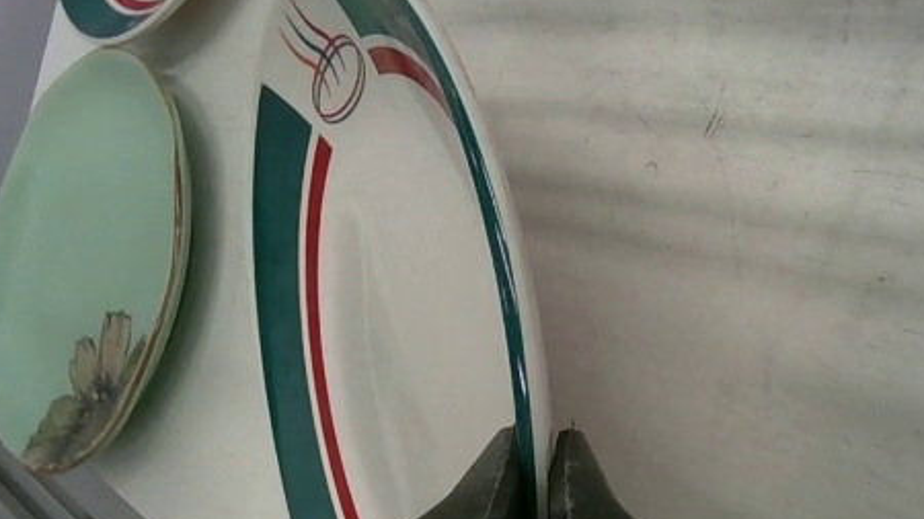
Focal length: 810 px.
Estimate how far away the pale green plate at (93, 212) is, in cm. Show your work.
Real size ~ 19.2 cm
Opposite edges: (51, 471), (121, 52)
Size in pixels = sqrt((121 - 51)**2 + (471 - 52)**2) = 425 px
Depth = focal length * real size / size in pixels = 810 * 19.2 / 425 = 36.6 cm
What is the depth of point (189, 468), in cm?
33.2
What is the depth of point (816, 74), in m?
0.191
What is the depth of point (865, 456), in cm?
17.5
